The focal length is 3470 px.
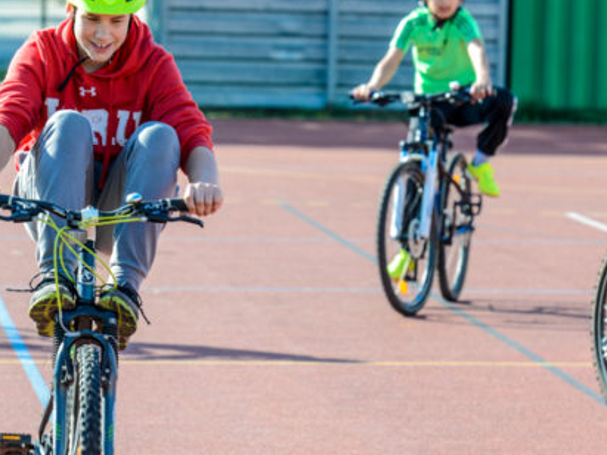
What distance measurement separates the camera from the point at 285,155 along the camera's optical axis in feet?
114

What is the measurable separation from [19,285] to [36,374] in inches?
158

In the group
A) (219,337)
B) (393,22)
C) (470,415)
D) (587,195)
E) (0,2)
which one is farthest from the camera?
(0,2)

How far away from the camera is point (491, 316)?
1795 centimetres

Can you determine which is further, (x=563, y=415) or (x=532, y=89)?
(x=532, y=89)

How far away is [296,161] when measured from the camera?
33566 millimetres

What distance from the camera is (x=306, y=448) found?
12445mm

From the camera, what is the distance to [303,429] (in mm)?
13021

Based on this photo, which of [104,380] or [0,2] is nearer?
[104,380]

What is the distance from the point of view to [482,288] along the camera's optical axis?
19697 millimetres

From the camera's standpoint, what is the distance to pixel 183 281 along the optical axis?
19.7 metres

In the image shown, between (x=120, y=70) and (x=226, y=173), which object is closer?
(x=120, y=70)

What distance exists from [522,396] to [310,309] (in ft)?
12.9

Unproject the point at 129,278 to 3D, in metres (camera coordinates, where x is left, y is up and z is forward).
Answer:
(0.45, -0.13, 8.92)

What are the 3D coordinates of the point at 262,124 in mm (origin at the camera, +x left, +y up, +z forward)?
(494, 1226, 41509)

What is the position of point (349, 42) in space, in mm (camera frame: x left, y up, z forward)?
(-582, 2356, 44178)

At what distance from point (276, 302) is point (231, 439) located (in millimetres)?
5909

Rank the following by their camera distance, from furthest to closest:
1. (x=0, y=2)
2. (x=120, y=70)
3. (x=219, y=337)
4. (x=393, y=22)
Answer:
(x=0, y=2), (x=393, y=22), (x=219, y=337), (x=120, y=70)

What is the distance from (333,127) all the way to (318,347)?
25.1m

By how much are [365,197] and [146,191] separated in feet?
63.6

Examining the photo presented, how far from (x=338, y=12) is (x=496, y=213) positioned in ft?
58.3

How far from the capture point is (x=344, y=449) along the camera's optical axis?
12.4 m

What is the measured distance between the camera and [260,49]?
144 ft
